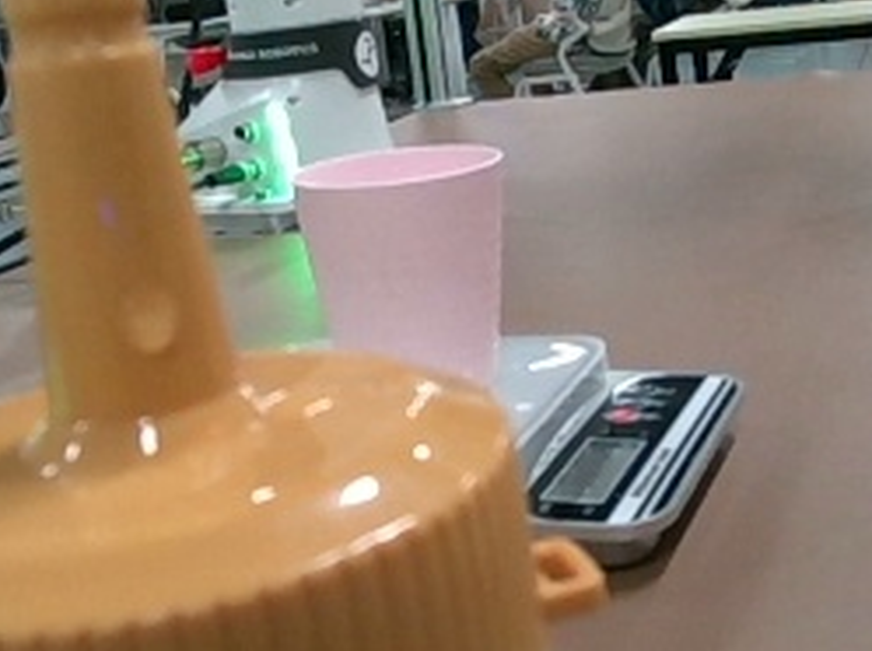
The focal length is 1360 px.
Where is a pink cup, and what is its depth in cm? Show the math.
Position in the image: (400, 225)
Edge pixels: (313, 262), (499, 262)
Apparent size = 499 − 313 = 186 px
Physical size ≈ 6.5 cm
Distance = focal length × physical size ÷ apparent size = 1360 × 6.5 ÷ 186 = 47.5 cm
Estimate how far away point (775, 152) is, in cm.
113.6
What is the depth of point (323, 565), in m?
0.08
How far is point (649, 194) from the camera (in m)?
1.01
